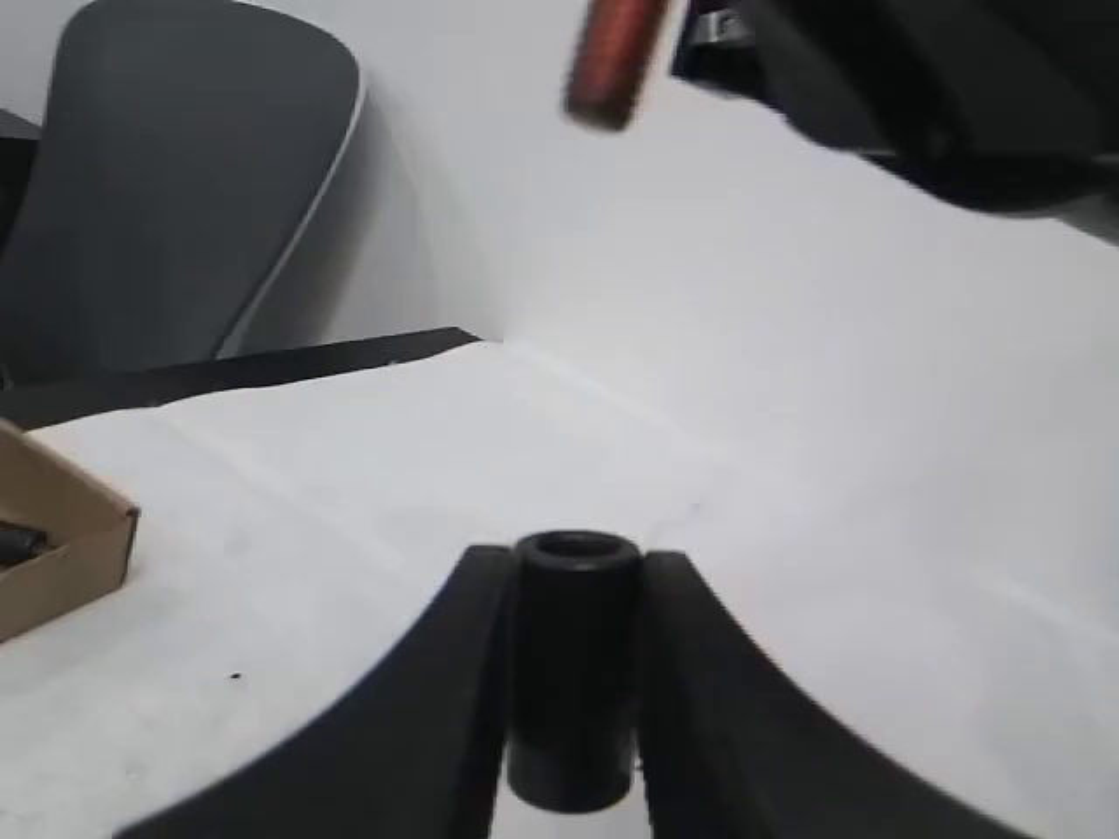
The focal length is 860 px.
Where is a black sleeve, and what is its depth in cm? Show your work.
Pixel: (567, 682)
Edges: (512, 669), (637, 674)
Size in the image = sqrt((637 - 512)**2 + (674 - 669)**2) = 125 px
Real size ~ 1.6 cm
Distance = focal length * real size / size in the image = 860 * 1.6 / 125 = 11.0 cm
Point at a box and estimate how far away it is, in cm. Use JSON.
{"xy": [62, 526], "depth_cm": 41.7}
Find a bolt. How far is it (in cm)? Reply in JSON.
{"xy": [614, 62], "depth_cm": 8.9}
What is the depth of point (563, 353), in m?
0.86
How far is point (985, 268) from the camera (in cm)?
64.6
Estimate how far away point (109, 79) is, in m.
1.02
